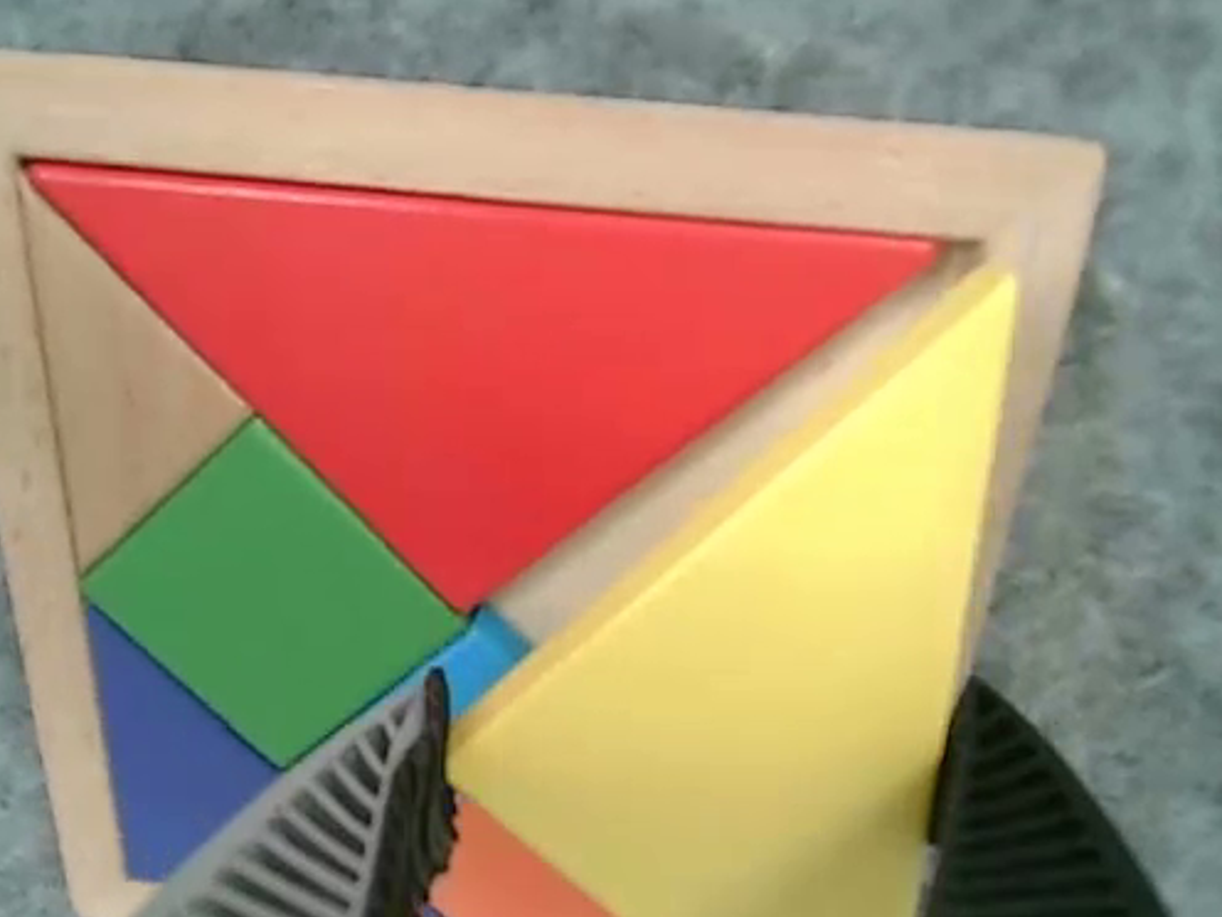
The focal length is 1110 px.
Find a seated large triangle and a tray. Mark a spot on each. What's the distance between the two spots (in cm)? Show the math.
Seated large triangle: pixel (484, 343), depth ≈ 12.3 cm
Tray: pixel (535, 122), depth ≈ 11.3 cm
Difference across the image ≈ 2.1 cm
Depth difference = 12.3 − 11.3 = 1.0 cm
Distance = √(difference across the image² + depth difference²) = √(2.1² + 1.0²) = 2.3 cm
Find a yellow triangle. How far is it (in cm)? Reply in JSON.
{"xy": [777, 617], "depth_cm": 10.2}
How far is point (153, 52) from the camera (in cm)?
12.1
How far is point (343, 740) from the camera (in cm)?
11.0
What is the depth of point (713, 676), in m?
0.105
